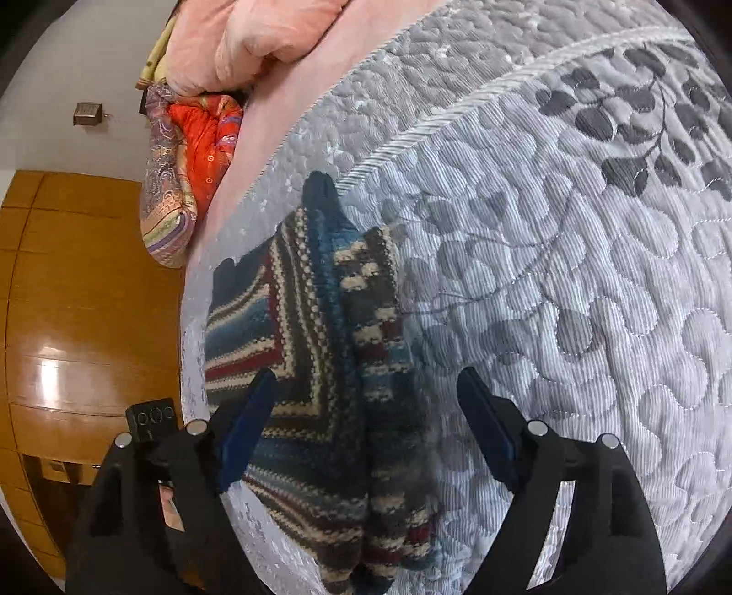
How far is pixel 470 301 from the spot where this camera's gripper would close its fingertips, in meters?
0.064

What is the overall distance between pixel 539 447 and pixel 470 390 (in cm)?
3.9

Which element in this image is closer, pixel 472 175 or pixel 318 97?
pixel 472 175

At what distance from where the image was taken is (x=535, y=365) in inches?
4.30

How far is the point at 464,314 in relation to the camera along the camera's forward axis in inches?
5.46

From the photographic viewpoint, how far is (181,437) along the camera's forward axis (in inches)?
2.53

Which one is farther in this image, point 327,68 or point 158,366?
point 158,366

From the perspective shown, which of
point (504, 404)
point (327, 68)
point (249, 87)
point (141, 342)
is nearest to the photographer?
point (504, 404)

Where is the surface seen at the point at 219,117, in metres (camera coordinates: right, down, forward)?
(-0.467, -0.581, 0.658)

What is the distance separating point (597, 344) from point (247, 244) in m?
0.527

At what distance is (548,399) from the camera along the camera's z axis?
10.1cm

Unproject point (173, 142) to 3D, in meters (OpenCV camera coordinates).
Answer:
(-0.600, -0.495, 0.611)

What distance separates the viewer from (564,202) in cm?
10.2

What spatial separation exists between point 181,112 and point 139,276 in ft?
6.104

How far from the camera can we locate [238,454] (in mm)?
74

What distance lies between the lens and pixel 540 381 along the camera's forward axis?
0.106 meters

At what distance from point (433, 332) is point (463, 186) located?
0.087 meters

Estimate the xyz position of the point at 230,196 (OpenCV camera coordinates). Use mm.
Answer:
(-352, -270, 625)

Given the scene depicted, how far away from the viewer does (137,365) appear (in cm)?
163.4

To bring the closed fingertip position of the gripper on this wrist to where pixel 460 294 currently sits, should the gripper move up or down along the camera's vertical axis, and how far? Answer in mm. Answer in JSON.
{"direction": "up", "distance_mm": 41}

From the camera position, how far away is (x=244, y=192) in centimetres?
54.4

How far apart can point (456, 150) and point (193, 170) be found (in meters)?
0.840

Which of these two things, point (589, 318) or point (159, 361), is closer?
point (589, 318)

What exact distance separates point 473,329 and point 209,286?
728 mm

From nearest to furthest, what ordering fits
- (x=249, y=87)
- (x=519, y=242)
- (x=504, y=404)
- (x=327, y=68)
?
(x=504, y=404)
(x=519, y=242)
(x=327, y=68)
(x=249, y=87)

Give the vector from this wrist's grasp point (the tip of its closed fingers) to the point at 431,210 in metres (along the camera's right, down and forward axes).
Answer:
(0.037, -0.092, 0.033)

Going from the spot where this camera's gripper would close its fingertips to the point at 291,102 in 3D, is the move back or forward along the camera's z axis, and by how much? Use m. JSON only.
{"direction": "forward", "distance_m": 0.301}
